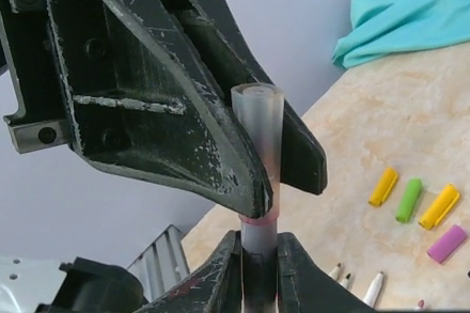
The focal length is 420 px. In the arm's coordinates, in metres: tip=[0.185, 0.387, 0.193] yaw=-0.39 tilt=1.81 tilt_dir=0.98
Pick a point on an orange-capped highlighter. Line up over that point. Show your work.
Orange-capped highlighter: pixel (449, 196)
Spot straight below the gripper: (261, 242)
Error right in the picture ≈ 0.061 m
Error up in the picture ≈ 0.164 m
Picture right, in the arm's axes = (cos(yaw), sin(yaw)) = (cos(-0.39), sin(-0.39)) = (0.925, -0.380)
Picture up, in the arm's axes = (-sin(yaw), cos(yaw)) = (0.380, 0.925)
Move = error right · picture right + error up · picture up = 0.061 · (0.925, -0.380) + 0.164 · (0.380, 0.925) = (0.119, 0.129) m
Target = tip + move = (0.185, 0.387) + (0.119, 0.129) = (0.304, 0.516) m
Length of the move = √(0.119² + 0.129²) = 0.176 m
Lined up before the move (within 0.02 m)? 0.176 ≥ 0.02, so no
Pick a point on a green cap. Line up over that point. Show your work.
Green cap: pixel (411, 193)
Spot straight below the gripper: (261, 242)
Error right in the picture ≈ 0.036 m
Error up in the picture ≈ 0.191 m
Picture right, in the arm's axes = (cos(yaw), sin(yaw)) = (cos(-0.39), sin(-0.39)) = (0.925, -0.380)
Picture up, in the arm's axes = (-sin(yaw), cos(yaw)) = (0.380, 0.925)
Move = error right · picture right + error up · picture up = 0.036 · (0.925, -0.380) + 0.191 · (0.380, 0.925) = (0.106, 0.163) m
Target = tip + move = (0.185, 0.387) + (0.106, 0.163) = (0.291, 0.550) m
Length of the move = √(0.106² + 0.163²) = 0.194 m
Lined up before the move (within 0.02 m)? 0.194 ≥ 0.02, so no
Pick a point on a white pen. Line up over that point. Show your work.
White pen: pixel (375, 286)
Spot straight below the gripper: (261, 242)
Error right in the picture ≈ -0.022 m (measured parallel to the ground, though from here the point appears right of the landing spot)
Error up in the picture ≈ 0.120 m (measured parallel to the ground, though from here the point appears below the landing spot)
Picture right, in the arm's axes = (cos(yaw), sin(yaw)) = (cos(-0.39), sin(-0.39)) = (0.925, -0.380)
Picture up, in the arm's axes = (-sin(yaw), cos(yaw)) = (0.380, 0.925)
Move = error right · picture right + error up · picture up = -0.022 · (0.925, -0.380) + 0.120 · (0.380, 0.925) = (0.025, 0.119) m
Target = tip + move = (0.185, 0.387) + (0.025, 0.119) = (0.210, 0.506) m
Length of the move = √(0.025² + 0.119²) = 0.122 m
Lined up before the move (within 0.02 m)? 0.122 ≥ 0.02, so no
